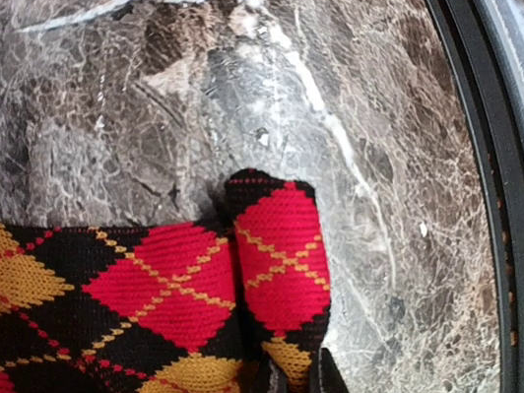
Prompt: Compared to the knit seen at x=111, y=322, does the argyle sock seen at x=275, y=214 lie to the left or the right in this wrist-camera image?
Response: right

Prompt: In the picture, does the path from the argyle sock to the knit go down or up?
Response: down

